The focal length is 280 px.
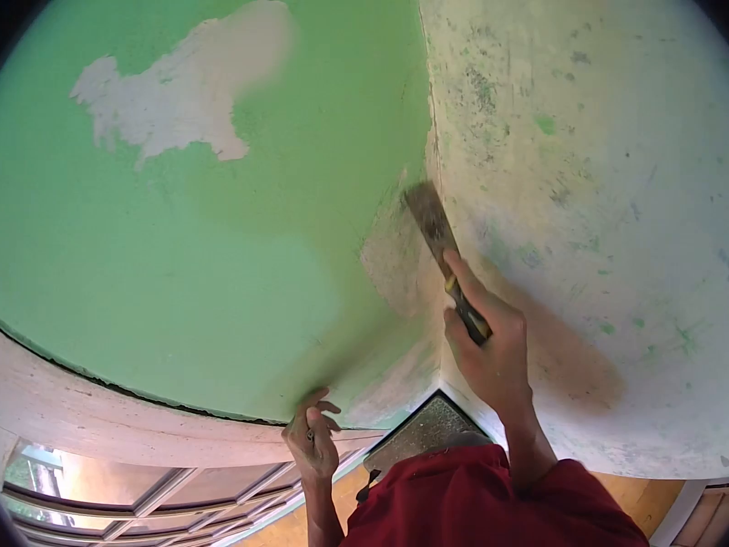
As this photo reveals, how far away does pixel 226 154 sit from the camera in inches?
4.57

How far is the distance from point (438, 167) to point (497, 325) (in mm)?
146

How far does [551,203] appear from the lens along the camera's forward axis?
0.512 ft

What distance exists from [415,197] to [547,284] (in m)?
0.143

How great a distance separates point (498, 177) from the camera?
183 mm

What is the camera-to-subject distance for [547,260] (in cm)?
19.5

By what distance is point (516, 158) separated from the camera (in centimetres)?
15.7

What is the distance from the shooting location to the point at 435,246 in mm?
234

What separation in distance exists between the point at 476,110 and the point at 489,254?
151 millimetres

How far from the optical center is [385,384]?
555 mm

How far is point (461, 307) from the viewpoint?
0.243 metres

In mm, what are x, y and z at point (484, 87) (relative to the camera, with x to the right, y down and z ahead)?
(73, -117, 134)

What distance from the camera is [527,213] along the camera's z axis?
18.2 centimetres

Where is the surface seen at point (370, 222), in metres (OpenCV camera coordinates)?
(0.004, -0.041, 0.222)

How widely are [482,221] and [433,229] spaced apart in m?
0.049

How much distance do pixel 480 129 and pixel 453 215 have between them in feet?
0.368

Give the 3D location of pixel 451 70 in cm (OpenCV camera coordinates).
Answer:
(5.6, -13.4, 14.1)

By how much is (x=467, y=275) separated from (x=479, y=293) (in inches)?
0.72
